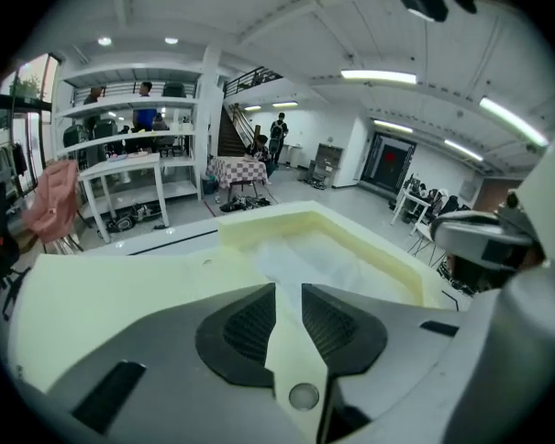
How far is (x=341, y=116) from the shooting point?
10.712ft

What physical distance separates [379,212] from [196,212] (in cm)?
407.9

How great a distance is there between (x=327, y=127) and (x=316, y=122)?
17.27 inches

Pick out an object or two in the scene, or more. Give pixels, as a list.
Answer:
- paper (305,261)

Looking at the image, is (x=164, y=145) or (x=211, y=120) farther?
(x=211, y=120)

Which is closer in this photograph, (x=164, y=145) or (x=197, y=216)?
(x=197, y=216)

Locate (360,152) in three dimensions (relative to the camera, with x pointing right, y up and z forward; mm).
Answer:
(3121, 2624, 4353)

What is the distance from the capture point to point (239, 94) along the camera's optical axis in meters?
4.405

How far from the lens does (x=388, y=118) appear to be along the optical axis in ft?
9.518

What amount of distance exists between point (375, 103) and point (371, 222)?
3.375m

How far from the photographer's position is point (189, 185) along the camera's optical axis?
2.072m

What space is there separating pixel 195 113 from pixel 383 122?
15.447 ft

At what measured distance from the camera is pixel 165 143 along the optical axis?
2.288 metres

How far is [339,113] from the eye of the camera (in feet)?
10.674

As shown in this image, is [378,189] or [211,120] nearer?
[211,120]

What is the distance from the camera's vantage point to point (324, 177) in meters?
4.056

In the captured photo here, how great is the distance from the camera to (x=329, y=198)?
3261 millimetres

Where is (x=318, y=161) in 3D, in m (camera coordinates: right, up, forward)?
(1.306, 1.929, 4.080)
